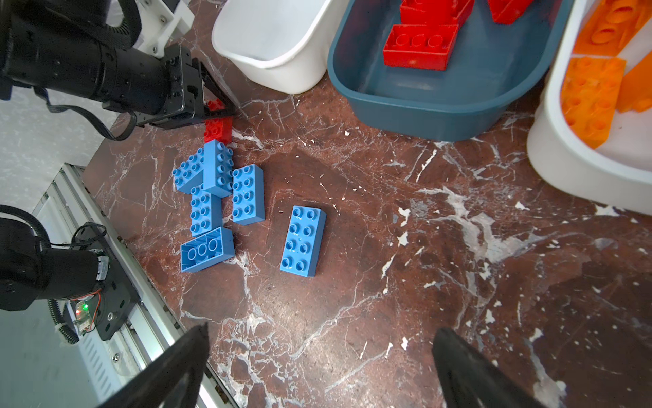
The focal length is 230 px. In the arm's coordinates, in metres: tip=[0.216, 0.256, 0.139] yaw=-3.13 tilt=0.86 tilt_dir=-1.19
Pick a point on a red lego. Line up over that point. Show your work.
Red lego: at (417, 46)
Spot straight below the gripper: (370, 308)
Gap right in the image ≈ 0.071 m
Gap up in the image ≈ 0.232 m
Image right, in the arm's axes = (cos(yaw), sin(yaw)) = (cos(-3.13), sin(-3.13)) = (-1.000, -0.012)
Image up, in the arm's axes = (-sin(yaw), cos(yaw)) = (0.012, -1.000)
Move = gap right · image right + gap up · image up = 0.071 · (-1.000, -0.012) + 0.232 · (0.012, -1.000) = (-0.068, -0.233) m
New position = tip + move = (0.216, 0.256) + (-0.068, -0.233) = (0.148, 0.023) m
Length of the move = √((-0.068)² + (-0.233)²) = 0.243 m
Lined up before moving (within 0.02 m)? 0.243 ≥ 0.02, so no
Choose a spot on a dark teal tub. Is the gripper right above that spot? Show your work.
Dark teal tub: at (463, 97)
Spot straight below the gripper: (370, 308)
Gap right in the image ≈ 0.104 m
Gap up in the image ≈ 0.181 m
Image right, in the arm's axes = (cos(yaw), sin(yaw)) = (cos(-3.13), sin(-3.13)) = (-1.000, -0.012)
Image up, in the arm's axes = (-sin(yaw), cos(yaw)) = (0.012, -1.000)
Move = gap right · image right + gap up · image up = 0.104 · (-1.000, -0.012) + 0.181 · (0.012, -1.000) = (-0.102, -0.182) m
New position = tip + move = (0.216, 0.256) + (-0.102, -0.182) = (0.114, 0.074) m
Length of the move = √((-0.102)² + (-0.182)²) = 0.209 m
Lined up (within 0.02 m)? 0.209 ≥ 0.02, so no
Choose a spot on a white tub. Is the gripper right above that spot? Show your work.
White tub: at (275, 37)
Spot straight below the gripper: (370, 308)
Gap right in the image ≈ -0.115 m
Gap up in the image ≈ 0.356 m
Image right, in the arm's axes = (cos(yaw), sin(yaw)) = (cos(-3.13), sin(-3.13)) = (-1.000, -0.012)
Image up, in the arm's axes = (-sin(yaw), cos(yaw)) = (0.012, -1.000)
Move = gap right · image right + gap up · image up = -0.115 · (-1.000, -0.012) + 0.356 · (0.012, -1.000) = (0.119, -0.355) m
New position = tip + move = (0.216, 0.256) + (0.119, -0.355) = (0.335, -0.099) m
Length of the move = √(0.119² + (-0.355)²) = 0.374 m
Lined up (within 0.02 m)? 0.374 ≥ 0.02, so no
